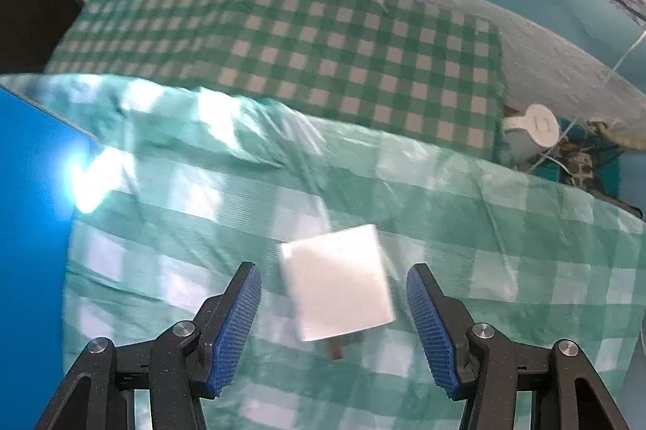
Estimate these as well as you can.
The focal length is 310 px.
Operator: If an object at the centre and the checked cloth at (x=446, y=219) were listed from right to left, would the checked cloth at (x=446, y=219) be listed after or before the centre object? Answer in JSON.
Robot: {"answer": "before"}
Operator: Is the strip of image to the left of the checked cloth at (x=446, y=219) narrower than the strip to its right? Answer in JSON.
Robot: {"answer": "no"}
